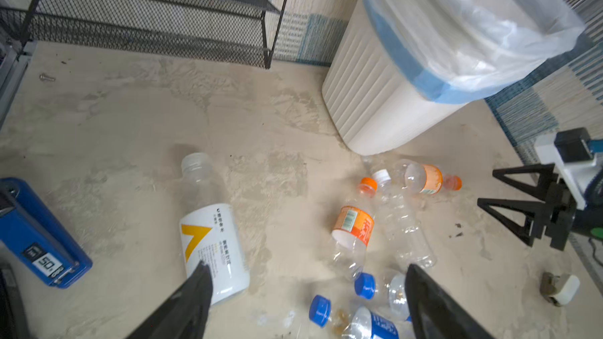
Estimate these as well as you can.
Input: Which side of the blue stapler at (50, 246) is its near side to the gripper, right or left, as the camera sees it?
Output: right
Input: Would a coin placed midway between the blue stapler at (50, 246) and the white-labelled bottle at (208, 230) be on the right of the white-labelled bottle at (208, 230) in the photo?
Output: no
